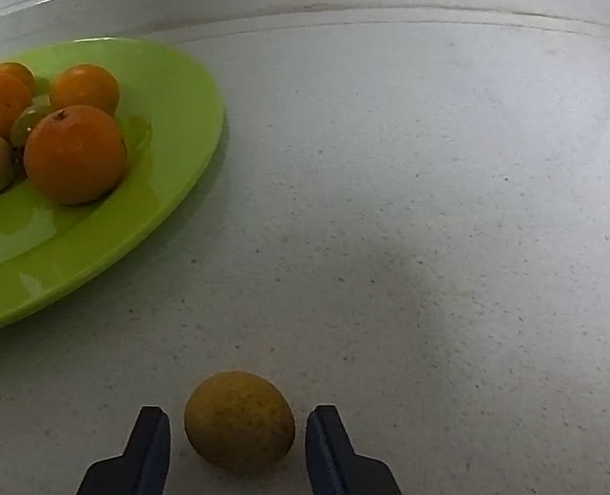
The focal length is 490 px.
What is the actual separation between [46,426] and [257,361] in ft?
0.225

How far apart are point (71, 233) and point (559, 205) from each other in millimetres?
204

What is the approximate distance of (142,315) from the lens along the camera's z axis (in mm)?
153

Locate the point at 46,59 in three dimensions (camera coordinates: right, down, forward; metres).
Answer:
(-0.156, -0.122, 0.256)

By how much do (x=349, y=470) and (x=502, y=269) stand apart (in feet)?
0.364

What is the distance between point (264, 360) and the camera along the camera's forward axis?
0.144 meters

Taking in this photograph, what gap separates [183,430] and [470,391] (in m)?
0.087

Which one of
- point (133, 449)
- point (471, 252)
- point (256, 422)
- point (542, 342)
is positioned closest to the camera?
point (133, 449)

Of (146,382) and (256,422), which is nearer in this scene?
(256,422)

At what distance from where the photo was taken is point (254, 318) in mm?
154

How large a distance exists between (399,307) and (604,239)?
0.355 ft

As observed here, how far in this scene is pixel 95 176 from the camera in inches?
6.60

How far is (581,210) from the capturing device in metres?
0.198

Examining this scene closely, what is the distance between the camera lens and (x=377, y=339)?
15.0 cm

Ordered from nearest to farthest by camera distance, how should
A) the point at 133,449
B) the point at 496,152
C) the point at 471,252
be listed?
the point at 133,449 → the point at 471,252 → the point at 496,152

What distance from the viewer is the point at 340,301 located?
16.0 cm

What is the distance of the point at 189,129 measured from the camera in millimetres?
195

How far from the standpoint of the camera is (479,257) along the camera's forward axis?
0.575ft

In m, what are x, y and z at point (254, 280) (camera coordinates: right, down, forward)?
(-0.017, 0.011, 0.165)

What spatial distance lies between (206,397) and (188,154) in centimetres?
10.3

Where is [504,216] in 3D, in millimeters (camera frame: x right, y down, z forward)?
(84, -14, 191)

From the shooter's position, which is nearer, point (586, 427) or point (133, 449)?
point (133, 449)
